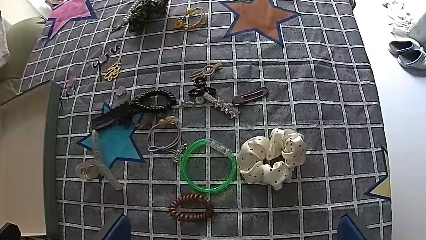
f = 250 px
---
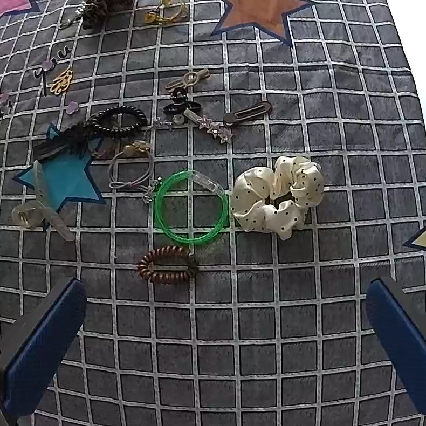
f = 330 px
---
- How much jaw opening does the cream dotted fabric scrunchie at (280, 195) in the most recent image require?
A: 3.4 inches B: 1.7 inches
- A
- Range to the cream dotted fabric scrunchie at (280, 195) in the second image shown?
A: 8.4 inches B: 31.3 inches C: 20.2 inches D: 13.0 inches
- D
